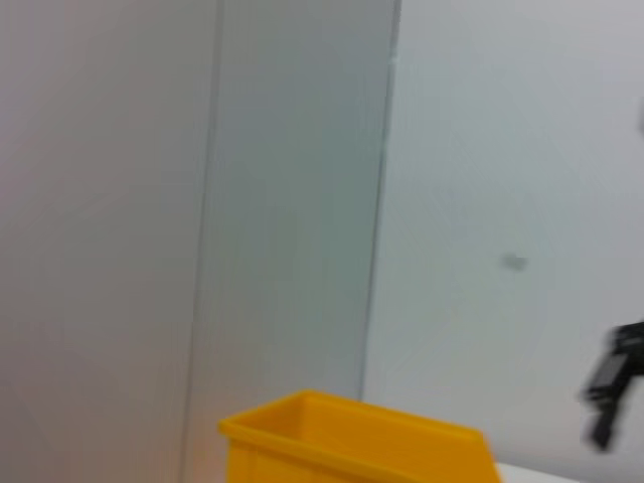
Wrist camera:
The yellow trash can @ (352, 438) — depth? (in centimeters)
58.4 cm

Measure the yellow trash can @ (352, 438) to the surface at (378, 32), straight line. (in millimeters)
538 mm

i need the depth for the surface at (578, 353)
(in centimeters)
79.2 cm

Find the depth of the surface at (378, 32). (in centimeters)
83.7 cm

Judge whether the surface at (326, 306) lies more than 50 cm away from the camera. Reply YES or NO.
YES

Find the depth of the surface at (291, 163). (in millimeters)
665 mm

